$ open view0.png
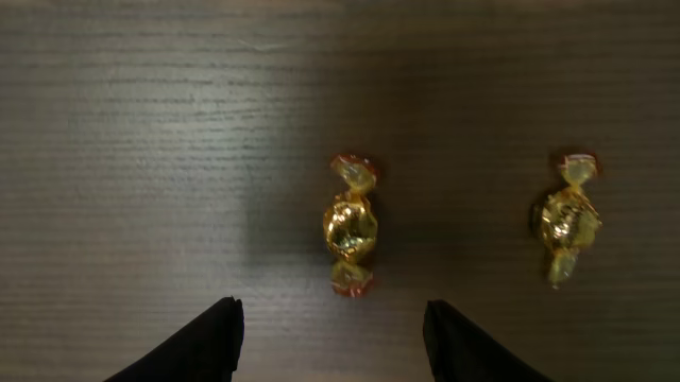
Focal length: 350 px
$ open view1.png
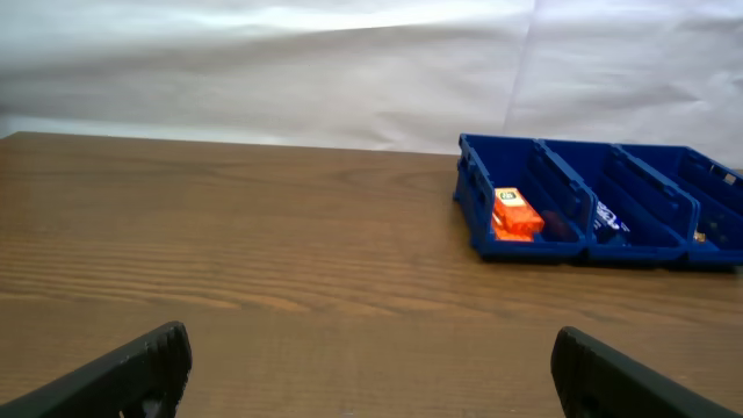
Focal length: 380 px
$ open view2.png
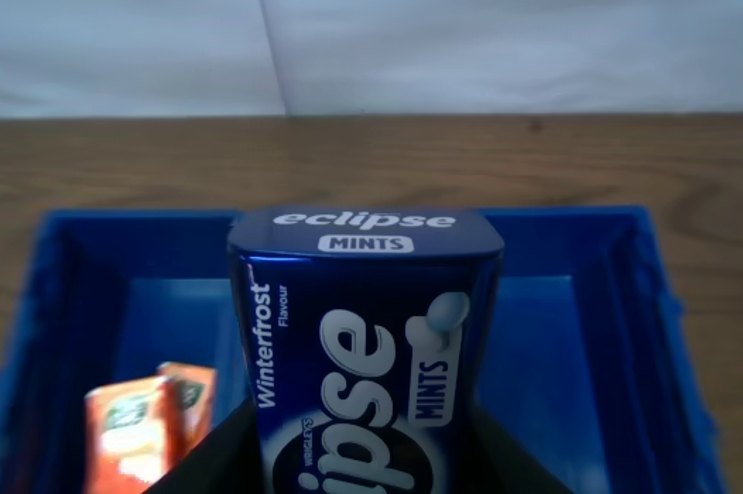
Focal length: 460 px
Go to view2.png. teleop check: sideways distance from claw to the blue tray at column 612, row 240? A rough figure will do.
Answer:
127 millimetres right
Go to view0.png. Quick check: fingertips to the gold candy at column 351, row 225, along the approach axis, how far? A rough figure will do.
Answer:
35 millimetres
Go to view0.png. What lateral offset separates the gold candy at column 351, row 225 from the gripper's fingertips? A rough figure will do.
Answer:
4 millimetres right
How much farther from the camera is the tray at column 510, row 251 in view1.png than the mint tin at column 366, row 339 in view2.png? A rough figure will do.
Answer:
307 millimetres
